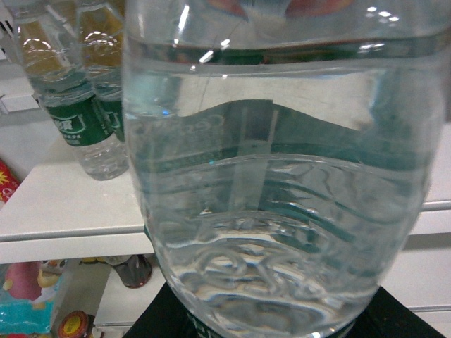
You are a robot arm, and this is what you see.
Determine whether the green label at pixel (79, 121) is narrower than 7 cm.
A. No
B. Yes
B.
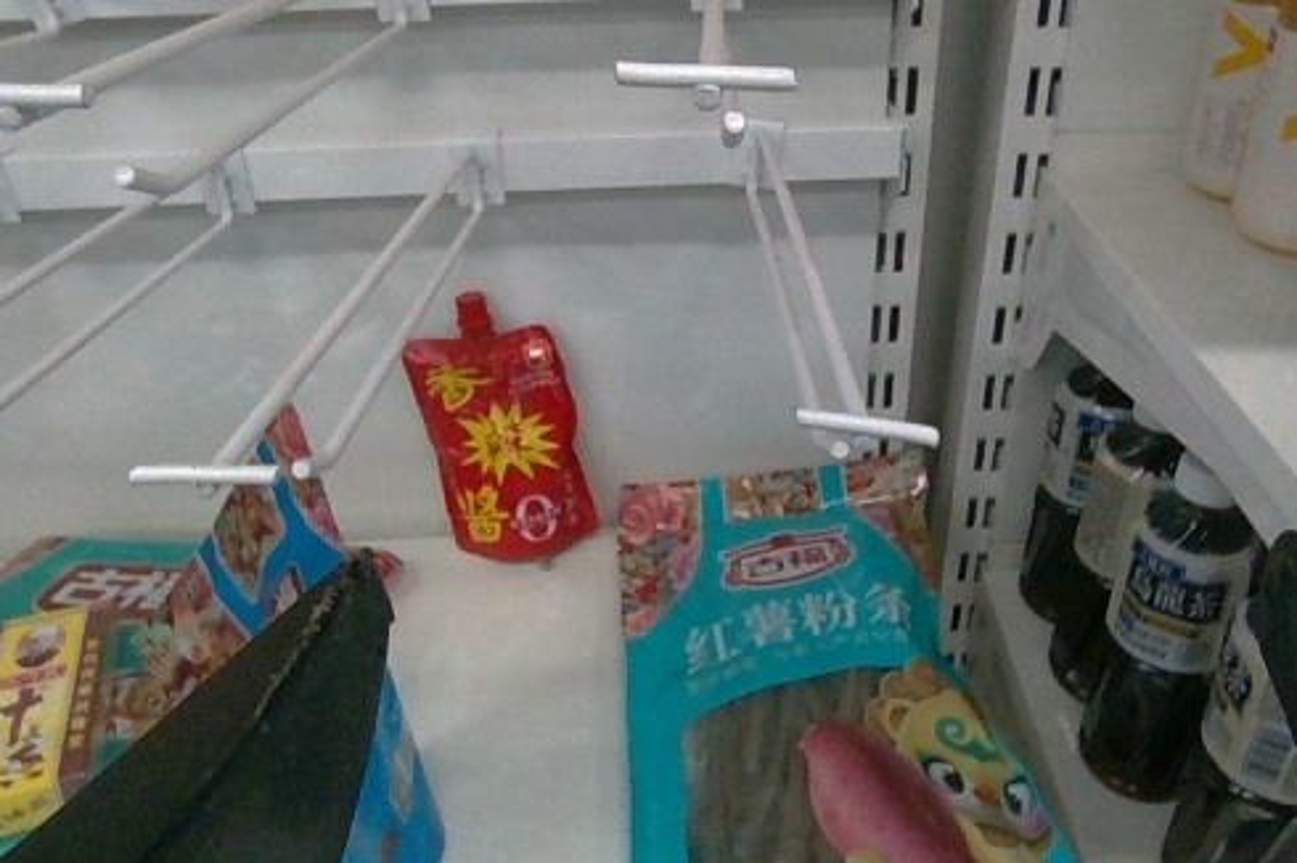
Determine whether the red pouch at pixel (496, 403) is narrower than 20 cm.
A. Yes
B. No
A.
